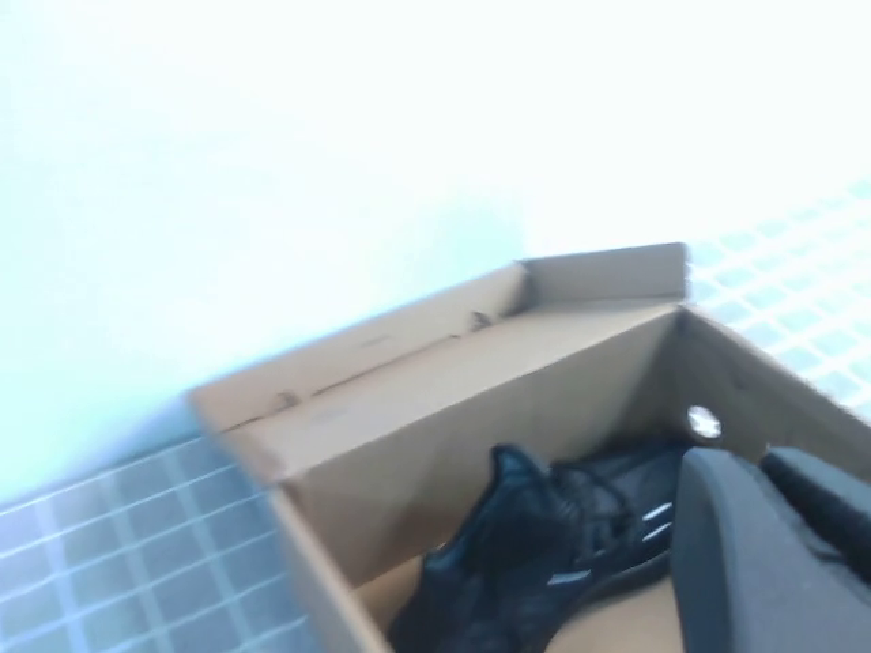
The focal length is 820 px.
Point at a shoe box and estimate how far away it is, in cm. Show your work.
Location: (368, 427)
Endpoints: (277, 520), (753, 347)
Size in the image = sqrt((753 - 277)^2 + (520 - 347)^2) = 506 px
Physical size ≈ 31.6 cm
Distance from the camera = focal length * physical size / size in the image = 820 * 31.6 / 506 = 51.2 cm
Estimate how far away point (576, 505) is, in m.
0.50
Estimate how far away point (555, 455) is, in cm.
57.3
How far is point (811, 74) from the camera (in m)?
0.79
